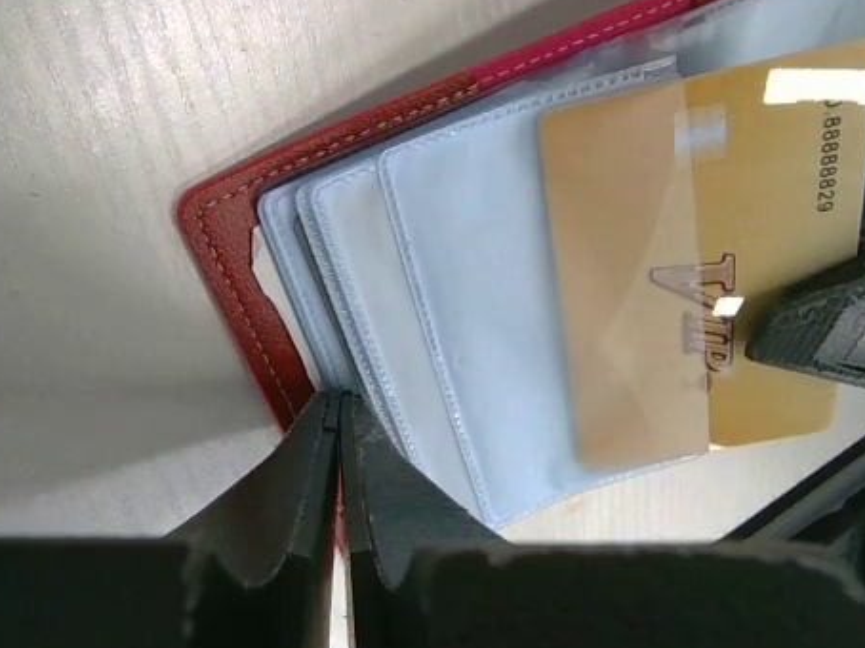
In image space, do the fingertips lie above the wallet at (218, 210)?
No.

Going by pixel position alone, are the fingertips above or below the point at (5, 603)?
In the photo, the fingertips are above the point at (5, 603).

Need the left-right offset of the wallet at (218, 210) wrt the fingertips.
The side offset from the fingertips to the wallet at (218, 210) works out to 19 millimeters to the left.

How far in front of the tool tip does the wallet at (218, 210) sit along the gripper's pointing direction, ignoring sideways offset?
For the fingertips to be even with the wallet at (218, 210), the arm must advance 13 millimeters.

